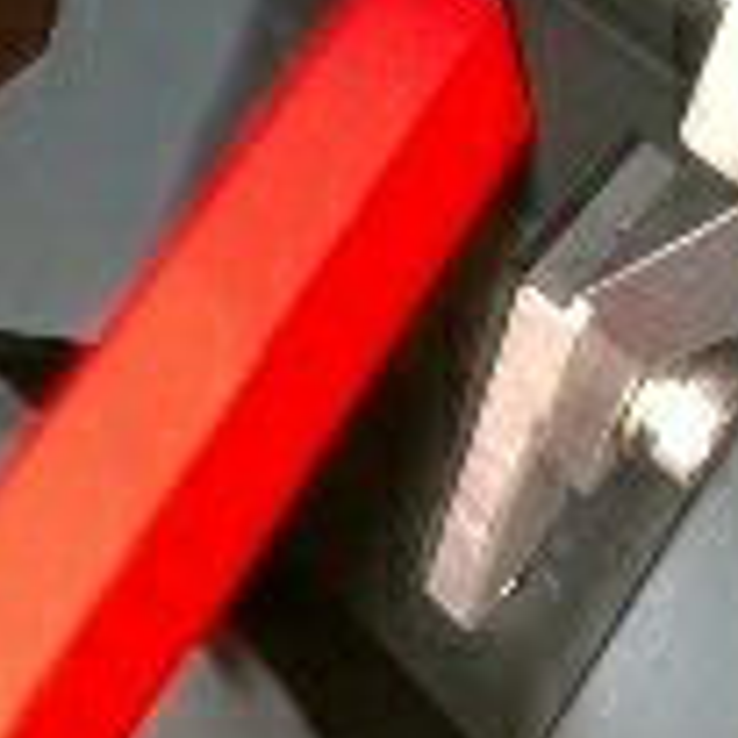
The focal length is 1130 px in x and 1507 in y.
(1) Estimate the camera's range to point (290,232).
Solution: Approximately 18.7 centimetres.
(2) Please report the distance between the lens and point (490,75).
Solution: I'd estimate 20.9 centimetres.
(3) Need depth of point (684,490) from the camera.
Solution: The camera is 22.2 centimetres from point (684,490).
(4) How far does the camera sit from point (720,125)?
Solution: Maybe 10.9 centimetres.
(5) From where this photo was taken, how far away is point (712,440)?
Solution: Approximately 22.1 centimetres.
(6) Length of the straight line joining point (684,490) and point (712,440)?
Solution: About 0.8 centimetres apart.
(7) the depth at point (662,390)?
Solution: Close to 22.5 centimetres.
